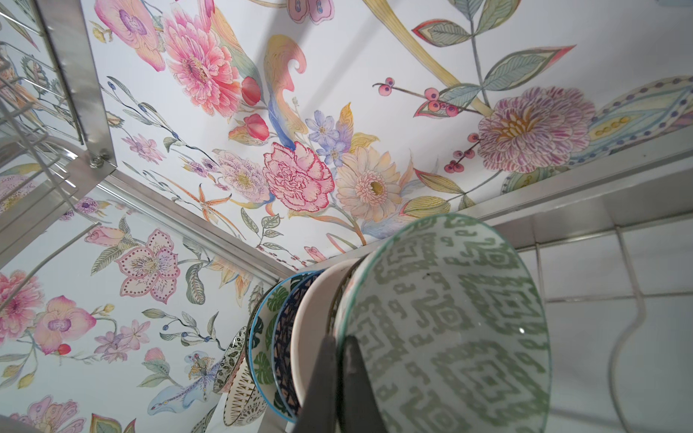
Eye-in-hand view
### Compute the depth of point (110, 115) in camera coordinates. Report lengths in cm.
43.0

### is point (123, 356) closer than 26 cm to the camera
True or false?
False

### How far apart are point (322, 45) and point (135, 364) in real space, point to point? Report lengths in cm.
75.1

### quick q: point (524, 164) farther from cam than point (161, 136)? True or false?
False

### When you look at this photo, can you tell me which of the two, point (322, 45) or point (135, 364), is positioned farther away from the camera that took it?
point (135, 364)

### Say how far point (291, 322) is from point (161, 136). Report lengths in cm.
42.9

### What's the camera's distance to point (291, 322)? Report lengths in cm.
20.2

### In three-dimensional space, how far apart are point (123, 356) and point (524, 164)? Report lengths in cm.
84.0

